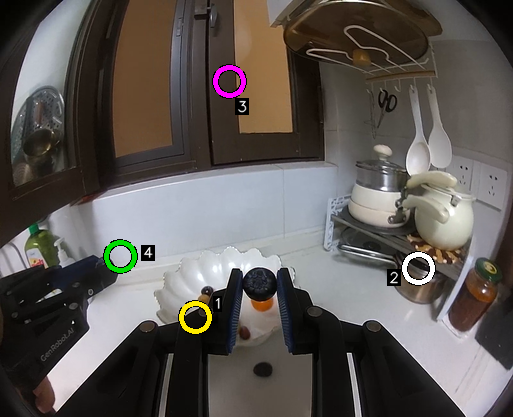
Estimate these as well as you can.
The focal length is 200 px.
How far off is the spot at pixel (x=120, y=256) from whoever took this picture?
Around 43.1 centimetres.

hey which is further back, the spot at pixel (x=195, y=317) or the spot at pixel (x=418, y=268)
The spot at pixel (x=418, y=268).

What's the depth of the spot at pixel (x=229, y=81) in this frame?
Around 42.9 centimetres.

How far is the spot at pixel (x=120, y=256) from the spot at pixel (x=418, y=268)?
Around 71.0 centimetres.

